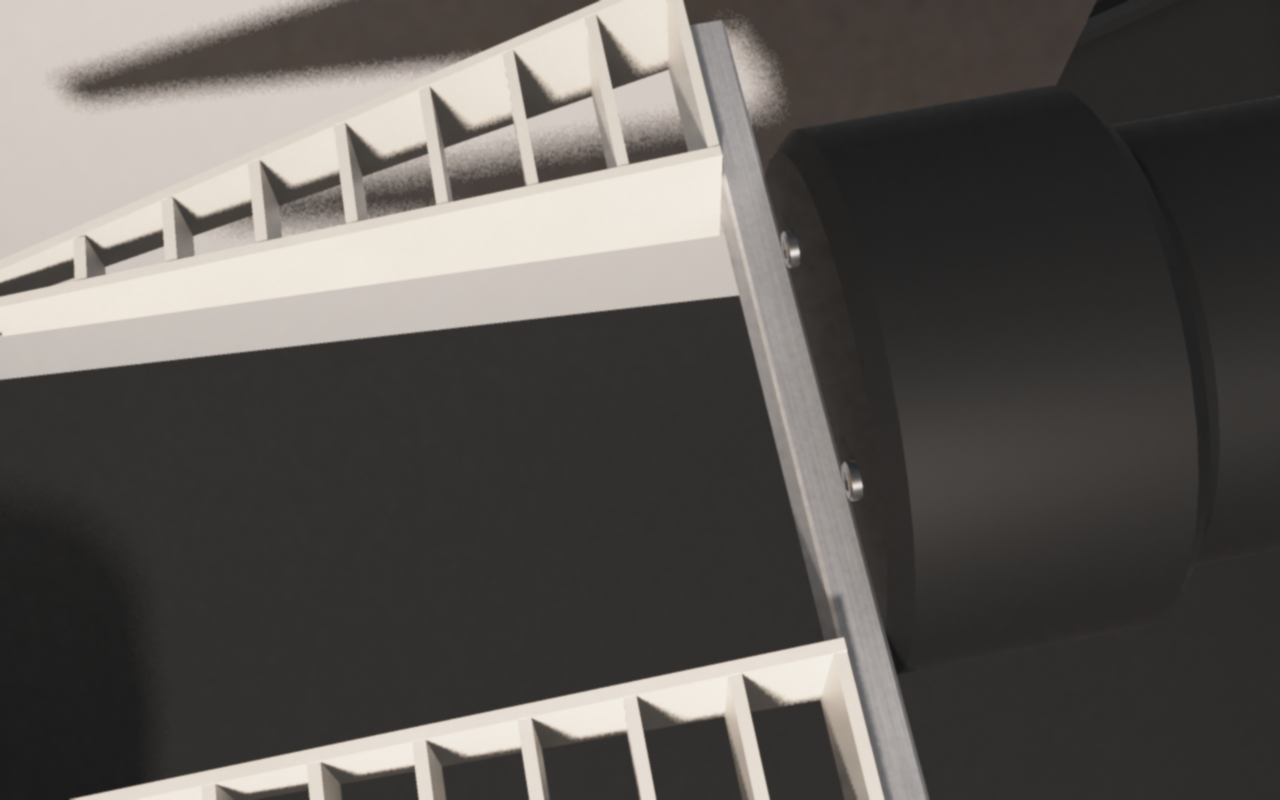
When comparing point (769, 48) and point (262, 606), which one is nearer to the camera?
point (769, 48)

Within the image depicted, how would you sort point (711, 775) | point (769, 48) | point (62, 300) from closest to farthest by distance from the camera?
1. point (62, 300)
2. point (769, 48)
3. point (711, 775)

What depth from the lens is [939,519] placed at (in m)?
0.185

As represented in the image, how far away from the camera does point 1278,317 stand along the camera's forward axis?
19.2 cm

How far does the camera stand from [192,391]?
1.418 ft

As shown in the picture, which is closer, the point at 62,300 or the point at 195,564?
the point at 62,300

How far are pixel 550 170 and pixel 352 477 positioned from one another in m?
0.111

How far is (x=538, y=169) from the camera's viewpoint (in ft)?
1.182

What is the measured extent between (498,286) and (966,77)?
134 millimetres

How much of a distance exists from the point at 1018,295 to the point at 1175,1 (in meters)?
0.326

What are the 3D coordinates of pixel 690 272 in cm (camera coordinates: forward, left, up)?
(42.4, -1.3, 3.4)

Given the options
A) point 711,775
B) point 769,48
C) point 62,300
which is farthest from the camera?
point 711,775

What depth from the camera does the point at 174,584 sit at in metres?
0.414

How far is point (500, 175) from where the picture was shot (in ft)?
1.184

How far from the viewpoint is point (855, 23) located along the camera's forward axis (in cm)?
32.0

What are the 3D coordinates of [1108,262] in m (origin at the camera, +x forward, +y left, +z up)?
(0.186, -0.054, 0.016)

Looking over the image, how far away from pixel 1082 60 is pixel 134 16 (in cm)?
28.6

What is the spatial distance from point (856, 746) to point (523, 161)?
9.4 cm

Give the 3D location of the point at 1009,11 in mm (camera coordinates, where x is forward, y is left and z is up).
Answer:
(323, -74, 78)

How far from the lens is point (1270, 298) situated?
0.630ft

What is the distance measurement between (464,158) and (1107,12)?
0.217 metres

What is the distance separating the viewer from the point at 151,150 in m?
0.332
